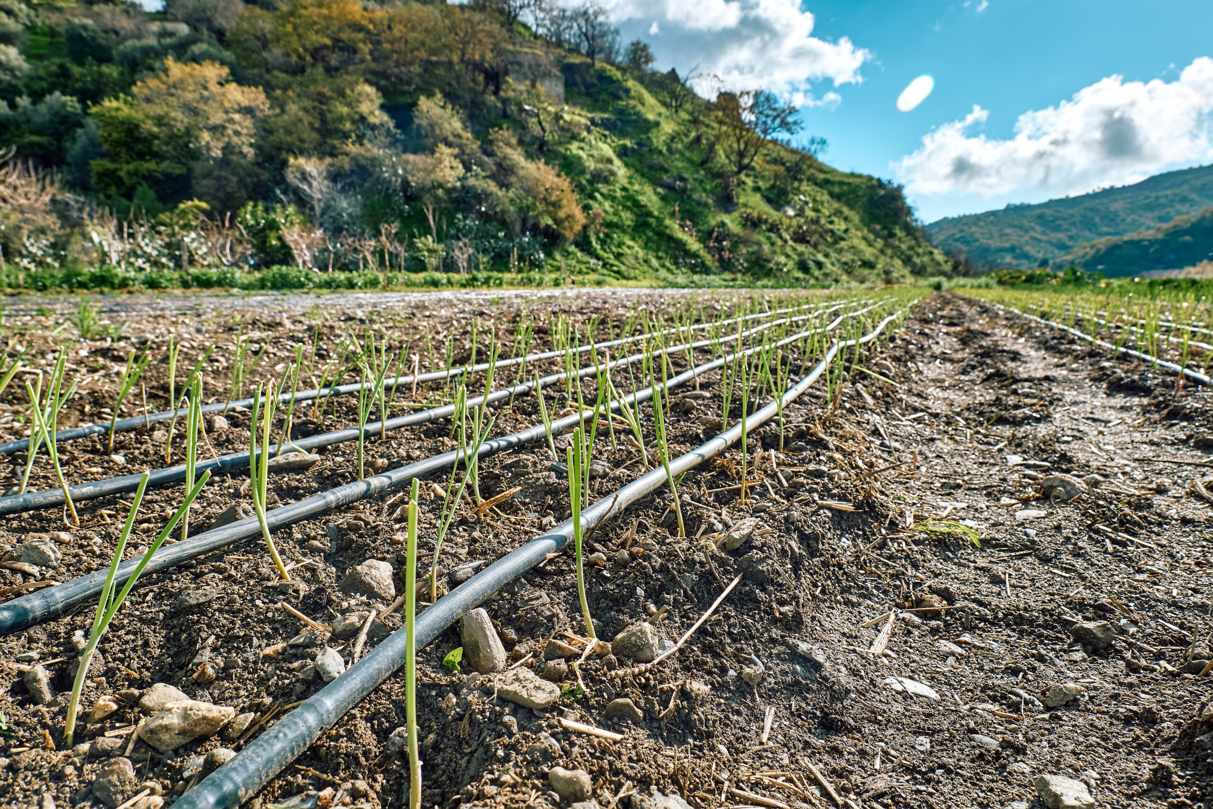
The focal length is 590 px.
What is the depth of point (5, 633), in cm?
34.7
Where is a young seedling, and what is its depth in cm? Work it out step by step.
Position in the image: (117, 601)
Edges: (63, 736), (209, 469)
Apparent size = √((209 − 63)² + (736 − 469)²) = 304 px
Actual size ≈ 15.1 cm
Distance from the camera = focal length × actual size / apparent size = 590 × 15.1 / 304 = 29.3 cm
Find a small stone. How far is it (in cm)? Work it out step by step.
Position in the image: (183, 723)
Edges: (140, 736), (234, 708)
Apparent size = √((234 − 140)² + (736 − 708)²) = 98 px
Actual size ≈ 5.0 cm
Distance from the camera = focal length × actual size / apparent size = 590 × 5.0 / 98 = 30.1 cm
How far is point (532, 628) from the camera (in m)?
0.390
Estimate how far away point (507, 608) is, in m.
0.403
